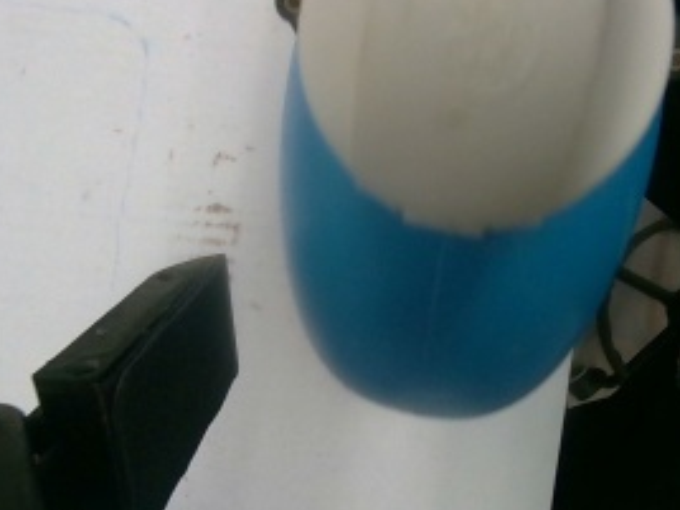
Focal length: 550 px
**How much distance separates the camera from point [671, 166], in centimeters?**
46.4 cm

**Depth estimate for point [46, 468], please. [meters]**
0.069 m

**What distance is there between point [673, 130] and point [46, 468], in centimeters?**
52.3 cm

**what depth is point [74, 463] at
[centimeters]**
6.9 cm

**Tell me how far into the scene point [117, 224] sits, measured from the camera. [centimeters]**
37.4 cm

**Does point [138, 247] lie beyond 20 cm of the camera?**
Yep

